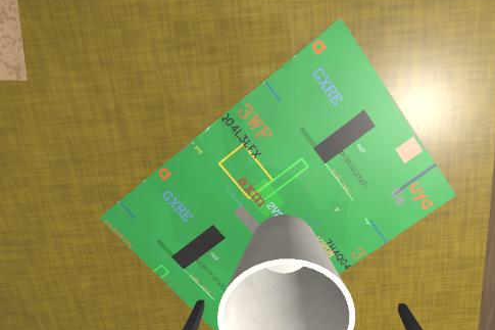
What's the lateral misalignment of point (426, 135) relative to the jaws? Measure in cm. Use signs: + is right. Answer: 9.8
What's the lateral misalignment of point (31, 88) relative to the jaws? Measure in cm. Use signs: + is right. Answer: -18.6
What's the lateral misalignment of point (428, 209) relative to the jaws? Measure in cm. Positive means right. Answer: 9.9
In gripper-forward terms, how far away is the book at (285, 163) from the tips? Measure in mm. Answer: 99
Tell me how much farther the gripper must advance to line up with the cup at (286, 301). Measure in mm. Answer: 59
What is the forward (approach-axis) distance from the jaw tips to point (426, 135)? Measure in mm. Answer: 118
